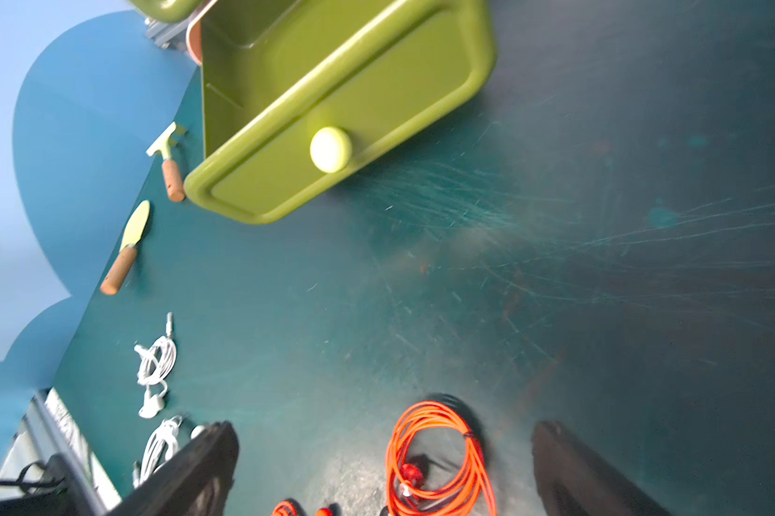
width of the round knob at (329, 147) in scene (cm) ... 2.4
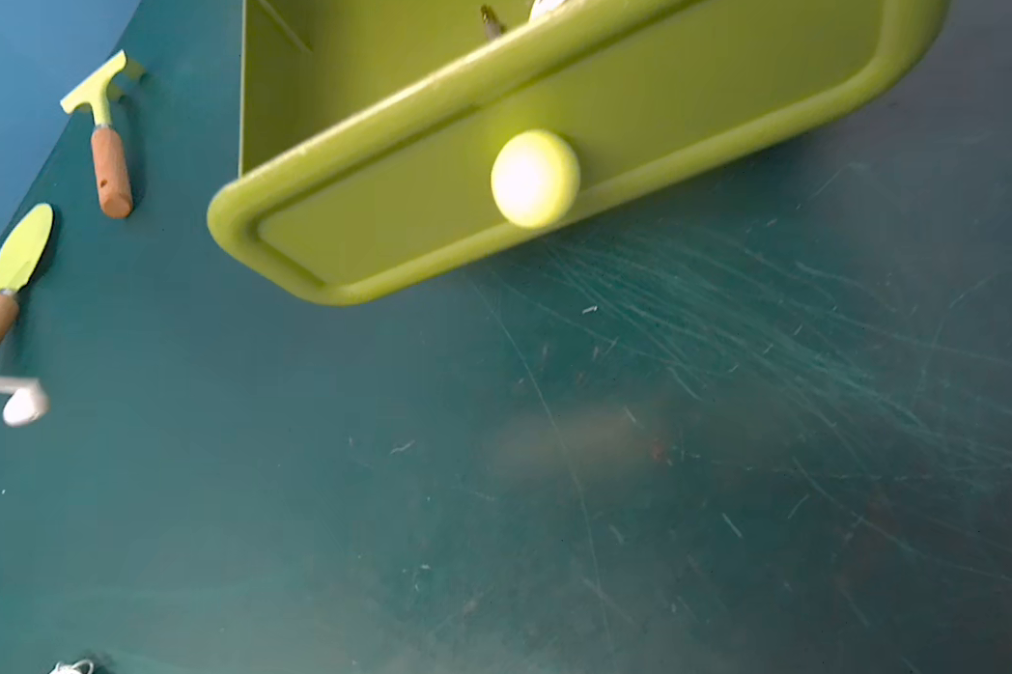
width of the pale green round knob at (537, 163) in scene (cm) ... 2.4
